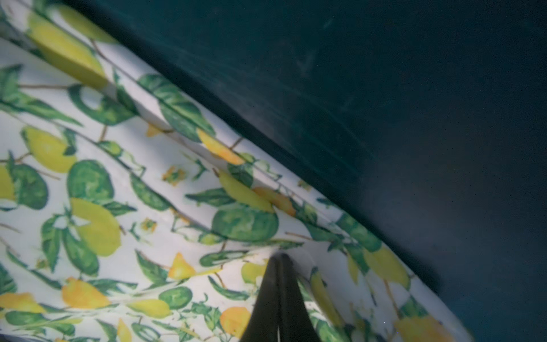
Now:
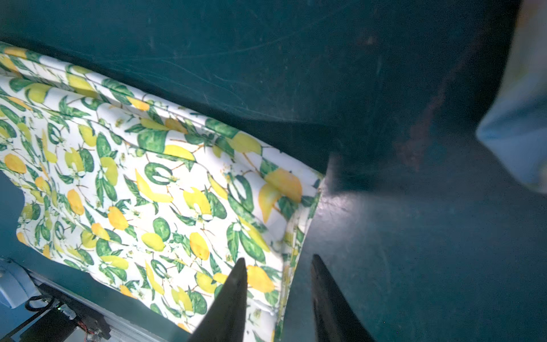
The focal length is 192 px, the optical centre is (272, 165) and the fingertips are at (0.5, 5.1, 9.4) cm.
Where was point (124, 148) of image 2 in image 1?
[164, 220]
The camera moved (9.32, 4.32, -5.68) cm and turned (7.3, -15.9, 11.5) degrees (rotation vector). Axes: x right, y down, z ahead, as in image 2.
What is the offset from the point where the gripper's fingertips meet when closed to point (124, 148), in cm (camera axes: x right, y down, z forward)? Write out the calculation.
Match in image 1: (164, 220)
Lens distortion: small
Corrected for the turn = (164, 220) rotated by (-7.3, 15.9, -11.5) degrees = (237, 255)
Disparity in x = 237 - 124 = 113 px
Pixels from centre = 237 - 272 = -35 px
Depth = (focal length · move right - pixels from centre · move ahead) / disparity = (192 · 9.32 - (-35) · (-5.68)) / 113 = (1789.44 - 198.8) / 113 = 1590.64 / 113 = 14.1 cm
Right of the camera ≈ -10.9 cm
Down from the camera ≈ -1.1 cm
From the fingertips = (right, down, depth) - fingertips = (-10.9, -1.1, 14.1) - (0.5, 5.1, 9.4) = (-11.4, -6.2, 4.7) cm
If I closed now, would that point be between the fingertips? no
